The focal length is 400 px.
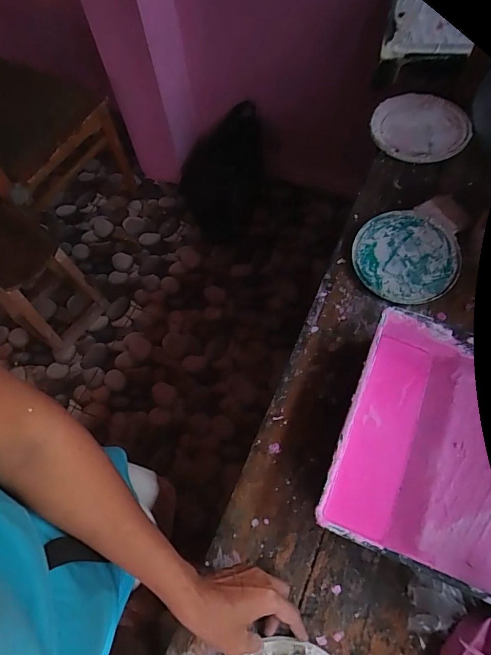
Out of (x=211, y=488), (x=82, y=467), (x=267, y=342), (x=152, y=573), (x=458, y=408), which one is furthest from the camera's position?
(x=267, y=342)

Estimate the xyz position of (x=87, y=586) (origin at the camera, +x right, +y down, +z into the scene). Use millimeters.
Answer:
(-132, 217, 332)

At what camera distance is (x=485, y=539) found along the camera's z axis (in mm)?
422

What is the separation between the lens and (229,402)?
1.282 metres

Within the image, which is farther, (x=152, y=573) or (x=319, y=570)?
(x=319, y=570)

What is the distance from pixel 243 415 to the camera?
1.260 m

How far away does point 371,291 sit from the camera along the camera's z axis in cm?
60.6

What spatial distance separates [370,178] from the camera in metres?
0.704

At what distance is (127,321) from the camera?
56.31 inches

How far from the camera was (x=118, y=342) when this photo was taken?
4.596 ft

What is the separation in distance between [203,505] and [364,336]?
0.817 m

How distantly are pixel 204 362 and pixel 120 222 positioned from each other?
0.724m

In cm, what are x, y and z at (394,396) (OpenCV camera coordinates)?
(19.7, 9.1, 52.4)

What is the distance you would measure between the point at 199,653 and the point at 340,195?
1472mm

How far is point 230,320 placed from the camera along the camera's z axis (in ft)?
4.667

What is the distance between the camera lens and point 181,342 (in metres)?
1.388

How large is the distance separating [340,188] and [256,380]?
2.680 ft

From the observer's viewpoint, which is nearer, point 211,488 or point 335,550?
point 335,550

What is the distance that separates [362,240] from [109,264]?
1177 millimetres

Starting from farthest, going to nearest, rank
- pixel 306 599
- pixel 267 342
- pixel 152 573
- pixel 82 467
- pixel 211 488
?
1. pixel 267 342
2. pixel 211 488
3. pixel 306 599
4. pixel 152 573
5. pixel 82 467

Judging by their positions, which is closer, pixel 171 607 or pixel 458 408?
pixel 171 607

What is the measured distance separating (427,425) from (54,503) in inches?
16.69

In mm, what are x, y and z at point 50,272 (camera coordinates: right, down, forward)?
(-711, -201, 1449)
